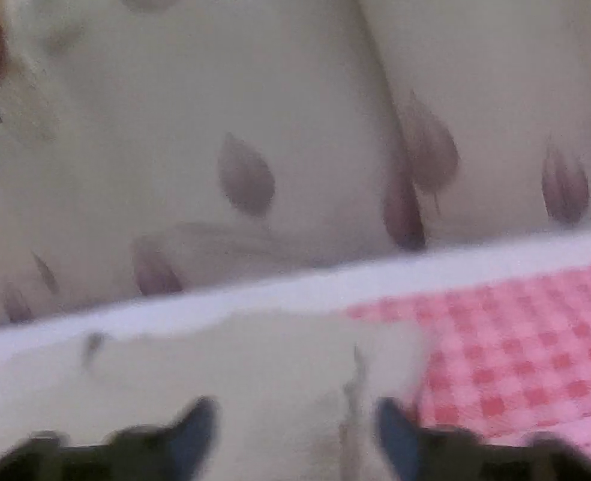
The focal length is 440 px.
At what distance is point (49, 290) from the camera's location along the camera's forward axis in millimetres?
484

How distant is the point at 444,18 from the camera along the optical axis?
312 millimetres

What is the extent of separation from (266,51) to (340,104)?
8.3cm

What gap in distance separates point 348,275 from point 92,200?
28.3 centimetres

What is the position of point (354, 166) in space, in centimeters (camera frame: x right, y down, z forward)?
(5.4, -6.8, 40.5)

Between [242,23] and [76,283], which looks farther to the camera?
[76,283]

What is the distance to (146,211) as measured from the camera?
1.494 ft

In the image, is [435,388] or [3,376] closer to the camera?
[435,388]

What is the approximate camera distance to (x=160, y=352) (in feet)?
1.13

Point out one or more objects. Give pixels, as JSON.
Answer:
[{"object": "garment", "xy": [289, 429]}]

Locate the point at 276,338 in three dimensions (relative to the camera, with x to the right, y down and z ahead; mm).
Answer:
(-14, 69, 311)

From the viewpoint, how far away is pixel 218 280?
1.548 feet

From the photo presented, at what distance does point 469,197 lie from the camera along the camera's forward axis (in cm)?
36.8

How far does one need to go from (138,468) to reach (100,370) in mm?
305

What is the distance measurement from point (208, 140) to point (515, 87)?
0.29m

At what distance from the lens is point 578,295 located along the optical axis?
27.8 centimetres

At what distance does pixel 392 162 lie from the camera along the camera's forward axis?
396 mm

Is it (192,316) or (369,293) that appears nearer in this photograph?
(369,293)
